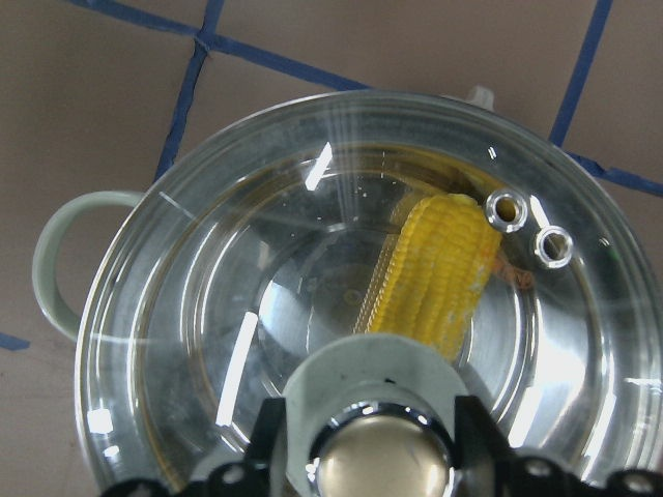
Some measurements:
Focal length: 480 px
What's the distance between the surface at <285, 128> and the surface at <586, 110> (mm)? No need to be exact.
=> 230mm
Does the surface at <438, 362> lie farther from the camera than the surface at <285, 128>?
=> No
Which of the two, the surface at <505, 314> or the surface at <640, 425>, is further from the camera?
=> The surface at <505, 314>
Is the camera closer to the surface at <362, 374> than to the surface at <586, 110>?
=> Yes
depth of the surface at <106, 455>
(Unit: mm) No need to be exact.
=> 202mm
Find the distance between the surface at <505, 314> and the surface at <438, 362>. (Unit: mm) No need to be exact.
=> 134mm
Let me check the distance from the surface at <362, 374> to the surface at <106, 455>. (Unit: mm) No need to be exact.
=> 123mm
